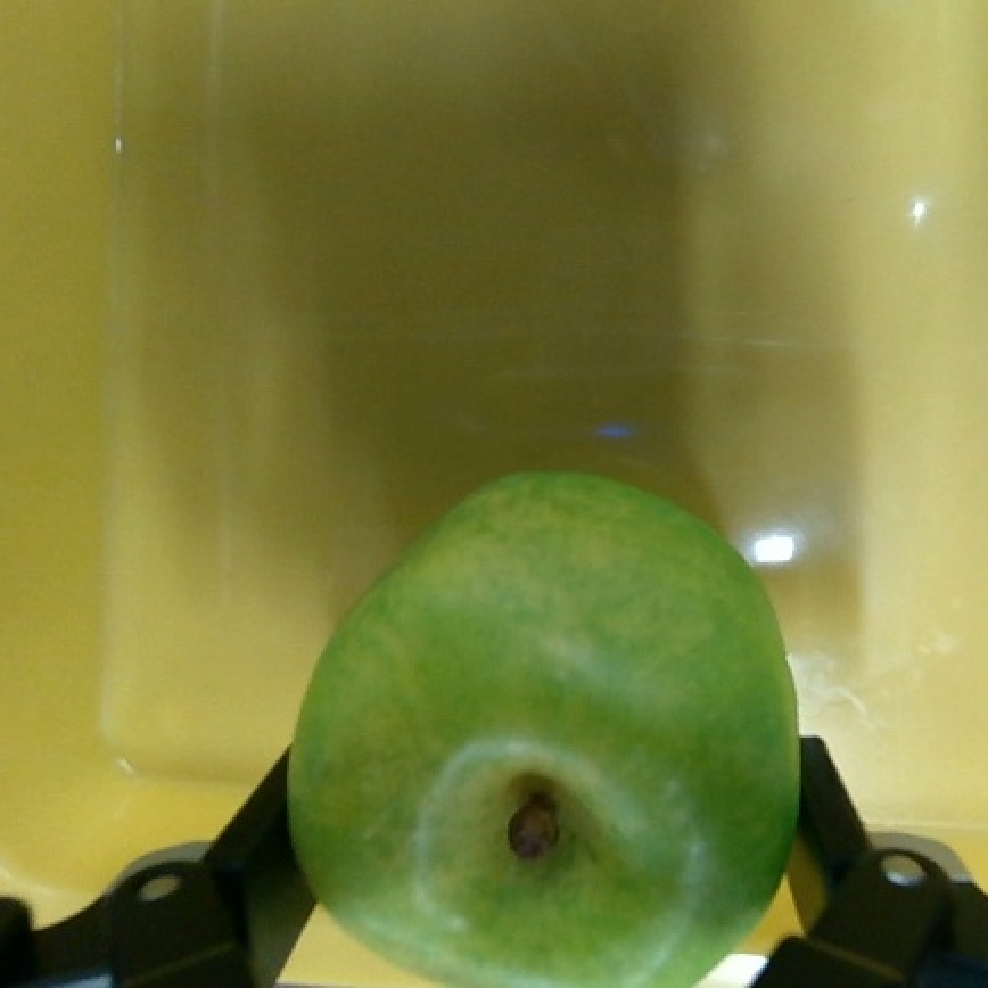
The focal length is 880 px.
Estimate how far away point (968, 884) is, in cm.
11.2
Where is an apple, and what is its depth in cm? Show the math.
Location: (542, 788)
Opposite edges: (299, 725), (796, 732)
Size in pixels = sqrt((796 - 299)^2 + (732 - 725)^2) = 497 px
Physical size: about 6.9 cm
Depth = focal length * physical size / size in pixels = 880 * 6.9 / 497 = 12.2 cm
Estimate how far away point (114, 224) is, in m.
0.18
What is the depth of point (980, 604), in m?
0.18
